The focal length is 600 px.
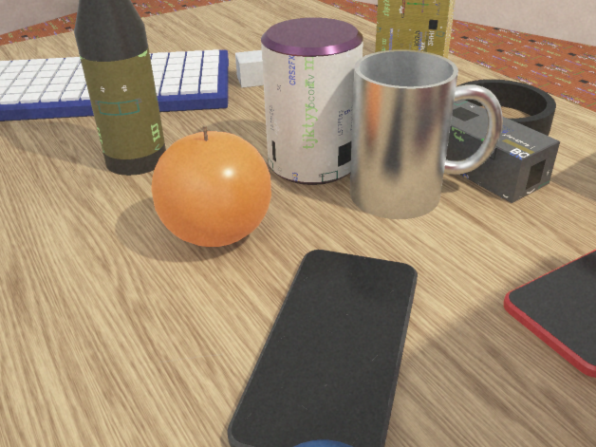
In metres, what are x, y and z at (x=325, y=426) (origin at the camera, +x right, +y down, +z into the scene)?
(0.013, 0.096, 0.282)

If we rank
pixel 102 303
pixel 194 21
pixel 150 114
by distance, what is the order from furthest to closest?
pixel 194 21 > pixel 150 114 > pixel 102 303

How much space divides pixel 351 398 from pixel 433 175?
7.22 inches

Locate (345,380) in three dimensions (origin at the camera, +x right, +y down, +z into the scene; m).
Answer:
(0.024, 0.080, 0.304)

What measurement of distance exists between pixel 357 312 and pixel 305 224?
10.3cm

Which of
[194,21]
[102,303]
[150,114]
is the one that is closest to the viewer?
[102,303]

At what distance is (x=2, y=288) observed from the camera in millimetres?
378

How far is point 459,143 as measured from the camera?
1.521 feet

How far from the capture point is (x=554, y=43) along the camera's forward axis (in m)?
2.589

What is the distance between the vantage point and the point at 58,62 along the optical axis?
65.0 cm

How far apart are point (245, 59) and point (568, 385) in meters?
0.443

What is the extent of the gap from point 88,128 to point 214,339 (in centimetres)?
30.4

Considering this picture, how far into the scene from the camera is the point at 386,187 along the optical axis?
416mm

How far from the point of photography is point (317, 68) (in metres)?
0.409

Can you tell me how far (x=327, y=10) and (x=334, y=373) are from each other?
64.9cm

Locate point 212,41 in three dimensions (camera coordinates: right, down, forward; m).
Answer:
(-0.107, -0.227, 0.745)

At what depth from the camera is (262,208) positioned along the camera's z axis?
0.386 m

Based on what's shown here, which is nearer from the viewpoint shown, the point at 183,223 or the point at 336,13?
the point at 183,223

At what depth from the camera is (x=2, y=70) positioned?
634 mm

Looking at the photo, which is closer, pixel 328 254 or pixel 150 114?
pixel 328 254

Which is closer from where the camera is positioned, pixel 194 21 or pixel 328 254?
pixel 328 254

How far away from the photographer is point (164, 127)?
0.555 metres

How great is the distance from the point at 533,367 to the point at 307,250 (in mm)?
158
